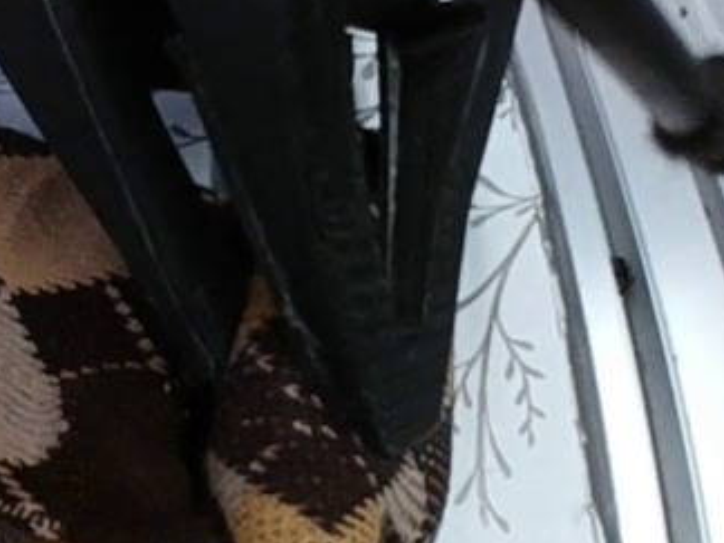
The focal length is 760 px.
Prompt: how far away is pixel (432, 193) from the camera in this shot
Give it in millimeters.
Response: about 105mm

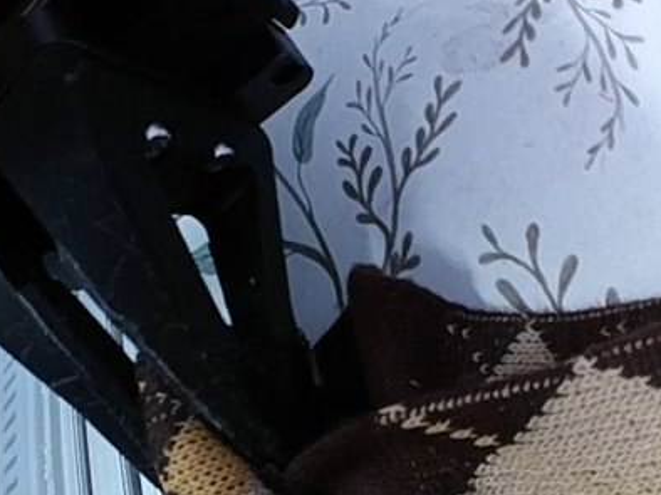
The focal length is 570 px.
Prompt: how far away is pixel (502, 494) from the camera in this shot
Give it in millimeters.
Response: about 72mm

